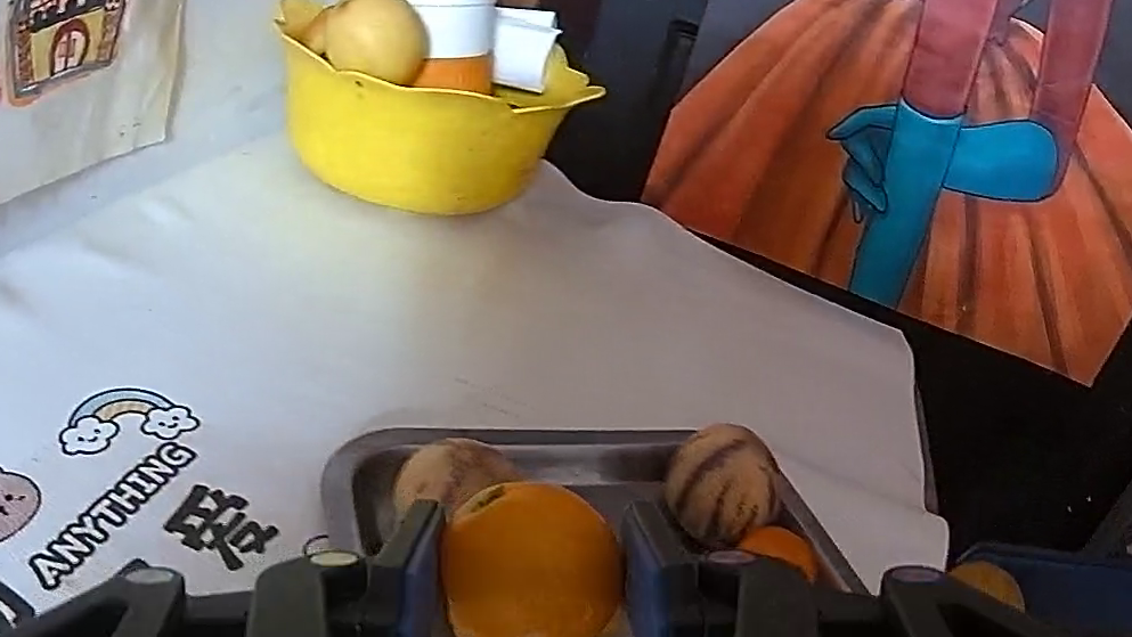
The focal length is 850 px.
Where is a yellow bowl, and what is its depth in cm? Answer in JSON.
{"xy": [444, 153], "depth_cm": 48.6}
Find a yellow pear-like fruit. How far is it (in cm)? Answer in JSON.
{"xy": [374, 30], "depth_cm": 43.0}
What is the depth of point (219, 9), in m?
0.477
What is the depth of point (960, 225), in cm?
81.7
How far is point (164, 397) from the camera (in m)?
0.330
